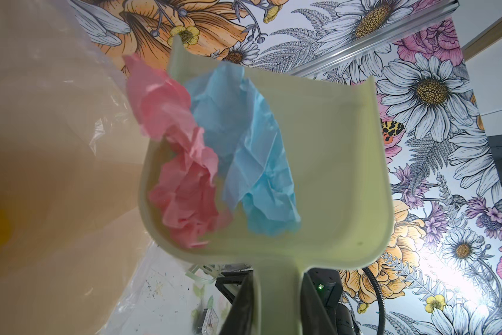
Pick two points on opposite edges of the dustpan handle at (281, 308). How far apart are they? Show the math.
Actual size ≈ 1.7 cm
Edges: (254, 308), (300, 308)
Size in pixels = 300 − 254 = 46 px
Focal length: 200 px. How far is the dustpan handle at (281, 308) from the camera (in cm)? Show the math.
Depth = focal length × actual size / size in pixels = 200 × 1.7 / 46 = 7.4 cm
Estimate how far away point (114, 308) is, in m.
0.126
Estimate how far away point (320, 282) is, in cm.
35.9
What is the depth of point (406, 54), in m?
0.660
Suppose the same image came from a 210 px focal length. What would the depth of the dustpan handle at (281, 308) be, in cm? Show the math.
Depth = focal length × actual size / size in pixels = 210 × 1.7 / 46 = 7.8 cm
